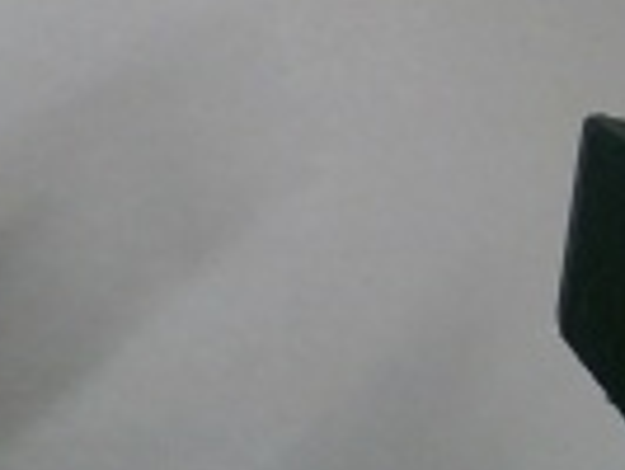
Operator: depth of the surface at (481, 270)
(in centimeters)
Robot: Depth: 16.9 cm.
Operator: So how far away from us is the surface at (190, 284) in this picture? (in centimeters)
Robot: The camera is 14.1 cm from the surface at (190, 284).
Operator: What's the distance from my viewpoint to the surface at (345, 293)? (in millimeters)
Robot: I'd say 154 mm.
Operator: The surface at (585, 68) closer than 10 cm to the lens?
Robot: no
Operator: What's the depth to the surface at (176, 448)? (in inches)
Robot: Approximately 5.3 in.
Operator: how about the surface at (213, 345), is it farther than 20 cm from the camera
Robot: no
